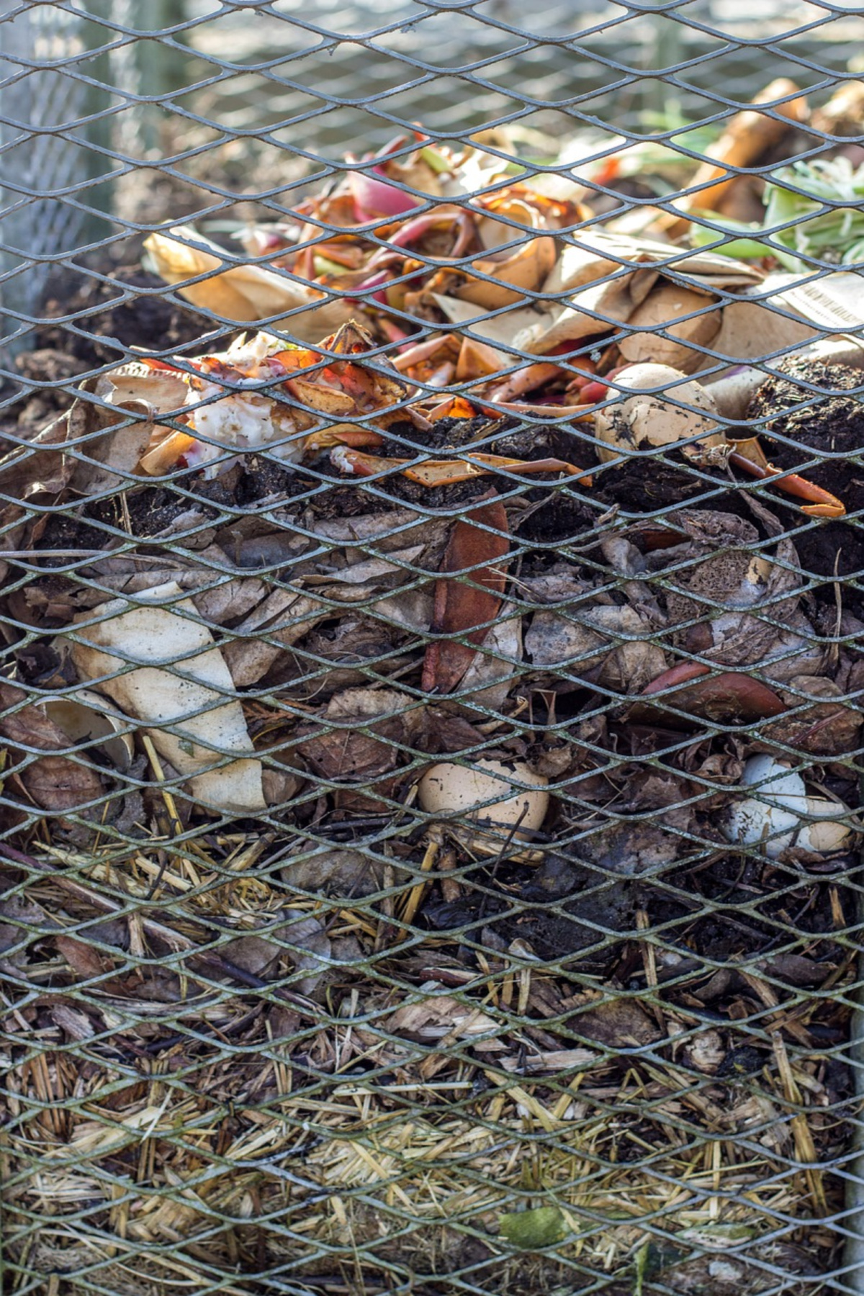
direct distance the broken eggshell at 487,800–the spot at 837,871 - 13 cm
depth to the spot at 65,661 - 60 cm
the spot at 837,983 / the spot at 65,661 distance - 30 cm
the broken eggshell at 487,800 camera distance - 59 cm
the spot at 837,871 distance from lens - 59 cm
